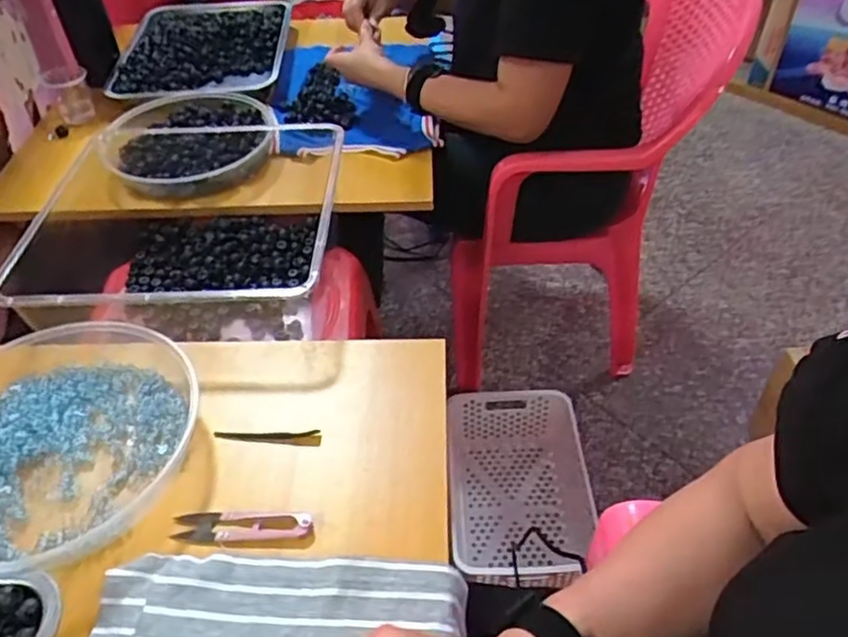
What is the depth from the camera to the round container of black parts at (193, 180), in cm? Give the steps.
Edge pixels: (102, 142), (275, 142)
Real size across the line of sight ≈ 23.7 cm
Apparent size = 275 - 102 = 173 px
Focal length ≈ 680 px
Distance = focal length · real size / apparent size = 680 · 23.7 / 173 = 93.2 cm
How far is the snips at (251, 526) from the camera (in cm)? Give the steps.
Edge pixels: (176, 524), (313, 524)
Real size across the line of sight ≈ 10.1 cm
Apparent size = 313 - 176 = 137 px
Distance = focal length · real size / apparent size = 680 · 10.1 / 137 = 50.1 cm
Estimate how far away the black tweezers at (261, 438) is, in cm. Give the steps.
Edge pixels: (215, 437), (321, 437)
Real size across the line of sight ≈ 8.7 cm
Apparent size = 321 - 215 = 106 px
Distance = focal length · real size / apparent size = 680 · 8.7 / 106 = 55.8 cm
